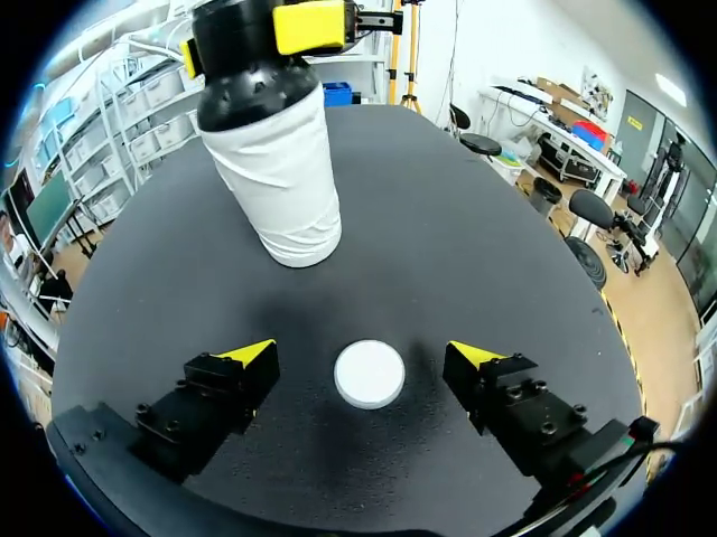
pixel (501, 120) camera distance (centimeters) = 182
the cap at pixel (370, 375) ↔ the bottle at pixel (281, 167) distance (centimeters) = 10
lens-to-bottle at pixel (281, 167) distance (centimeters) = 10
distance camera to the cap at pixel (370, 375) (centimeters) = 9
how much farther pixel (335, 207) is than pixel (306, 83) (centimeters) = 9
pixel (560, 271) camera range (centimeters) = 17
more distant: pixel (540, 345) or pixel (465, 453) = pixel (540, 345)
